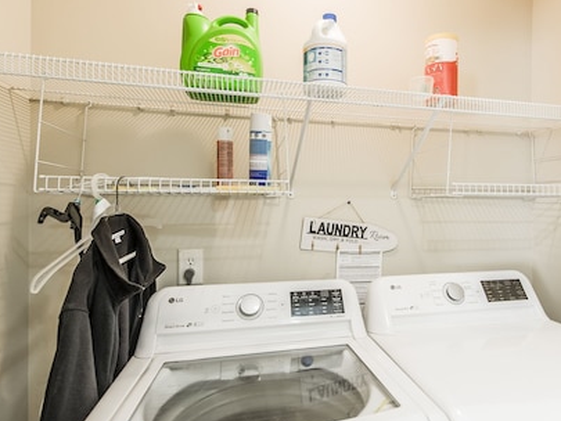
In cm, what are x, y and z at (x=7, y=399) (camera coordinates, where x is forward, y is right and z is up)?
(128, -76, -54)

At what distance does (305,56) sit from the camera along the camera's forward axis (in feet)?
3.94

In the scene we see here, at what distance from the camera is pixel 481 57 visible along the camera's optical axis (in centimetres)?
162

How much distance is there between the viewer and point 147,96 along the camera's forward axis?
1399mm

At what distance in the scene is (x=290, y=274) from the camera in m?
1.52

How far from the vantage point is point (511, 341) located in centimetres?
113

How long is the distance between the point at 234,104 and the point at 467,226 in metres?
1.08

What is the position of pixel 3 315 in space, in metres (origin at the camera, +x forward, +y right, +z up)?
(1.26, -0.76, -0.29)

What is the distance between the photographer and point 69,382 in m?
0.96

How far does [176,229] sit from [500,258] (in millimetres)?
1356

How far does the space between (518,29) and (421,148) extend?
761 mm

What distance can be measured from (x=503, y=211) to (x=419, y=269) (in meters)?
0.49

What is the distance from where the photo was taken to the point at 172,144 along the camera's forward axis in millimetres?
1458

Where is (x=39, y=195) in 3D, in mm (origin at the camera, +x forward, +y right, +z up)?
(1415, -756, 49)

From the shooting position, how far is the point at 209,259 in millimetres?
1475

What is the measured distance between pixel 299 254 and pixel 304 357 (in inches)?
17.3

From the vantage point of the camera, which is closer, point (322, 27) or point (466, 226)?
point (322, 27)

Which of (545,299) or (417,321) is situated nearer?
(417,321)

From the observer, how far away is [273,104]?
1.46m

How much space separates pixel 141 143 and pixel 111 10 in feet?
1.49

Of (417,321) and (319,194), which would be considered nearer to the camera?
(417,321)
